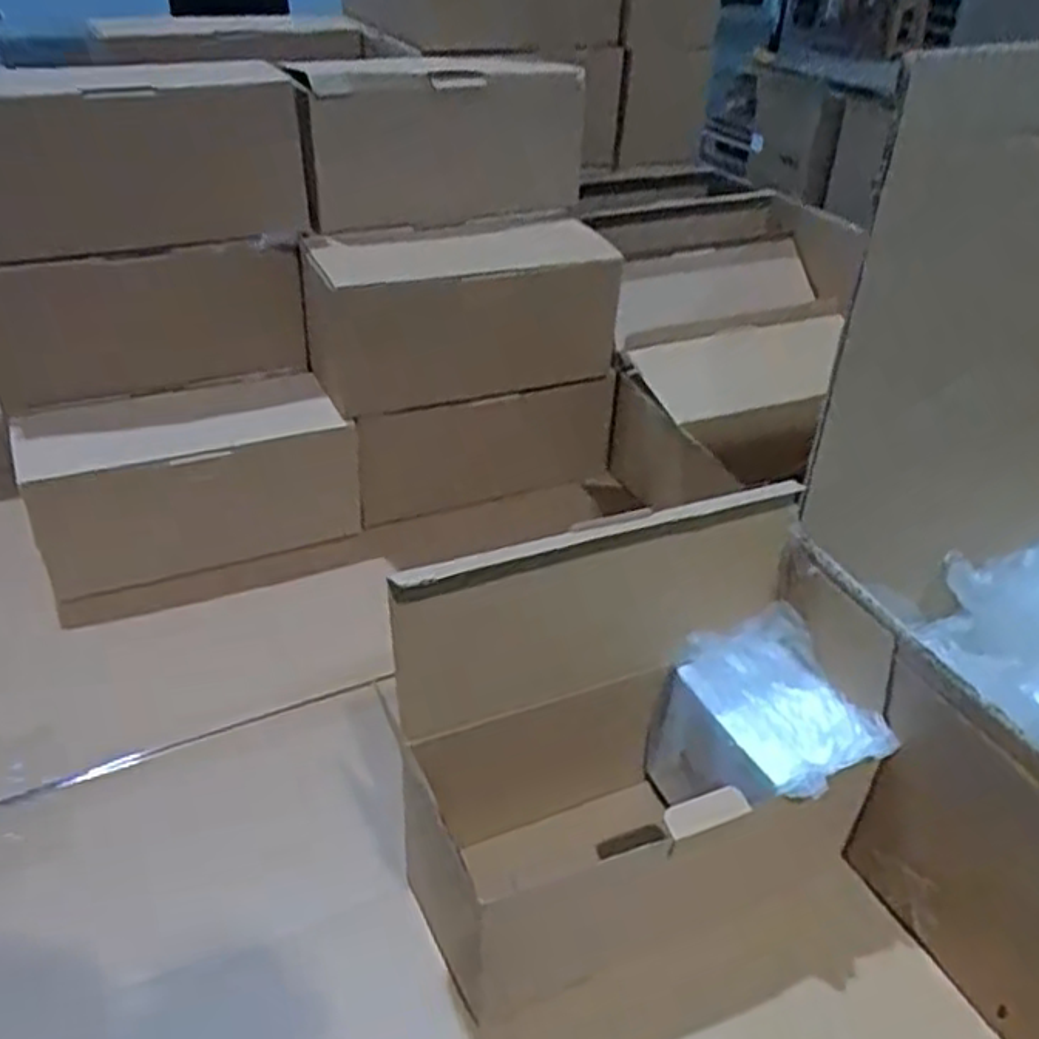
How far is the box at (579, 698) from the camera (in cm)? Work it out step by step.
Edges: (401, 795), (892, 670)
Physical size ≈ 24.0 cm
Apparent size = sqrt((892 - 401)^2 + (795 - 670)^2) = 507 px
Focal length ≈ 930 px
Distance = focal length * physical size / apparent size = 930 * 24.0 / 507 = 44.0 cm
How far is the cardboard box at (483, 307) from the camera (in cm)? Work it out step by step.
Edges: (307, 331), (618, 305)
Physical size ≈ 23.0 cm
Apparent size = sqrt((618 - 307)^2 + (331 - 305)^2) = 312 px
Distance = focal length * physical size / apparent size = 930 * 23.0 / 312 = 68.6 cm
